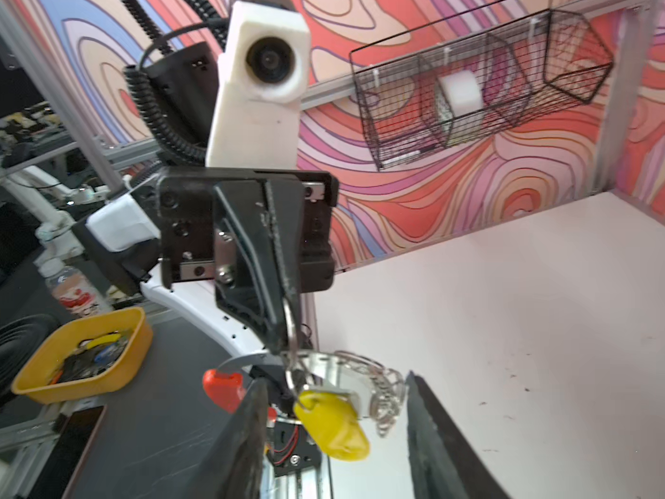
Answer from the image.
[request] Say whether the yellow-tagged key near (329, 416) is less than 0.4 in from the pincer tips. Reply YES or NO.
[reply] NO
